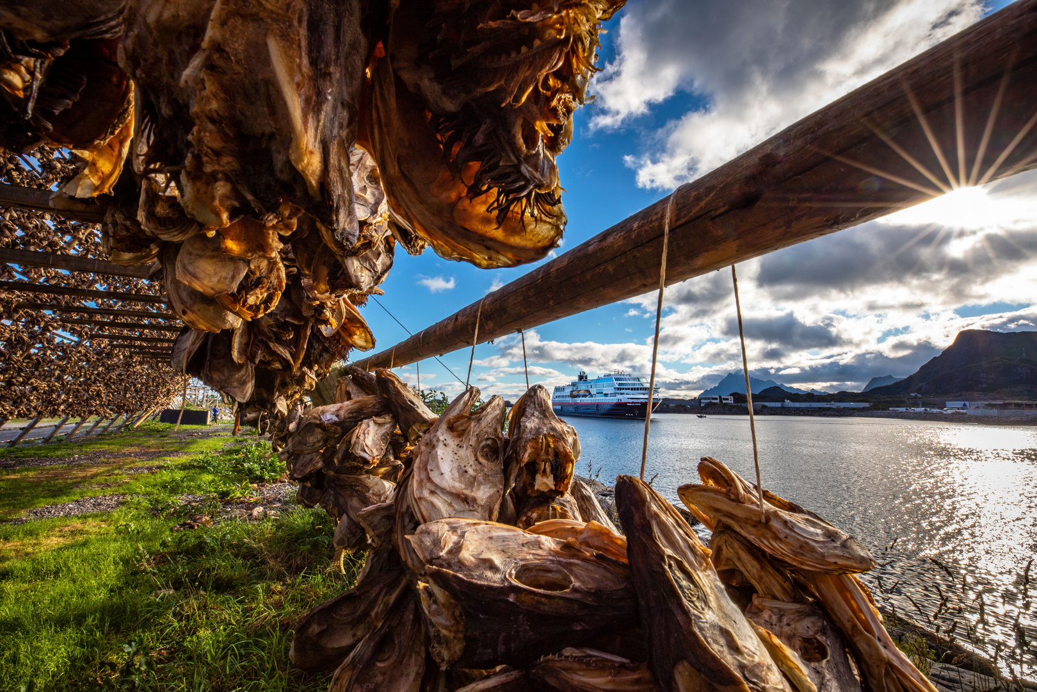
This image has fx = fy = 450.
depth of the hanging dried cod head located at (777, 527) (centimetres): 45.6
the knotted twine located at (655, 341) depth estimate (centimetres): 50.6
the knotted twine located at (655, 341) end-to-end length (centimetres): 31.8
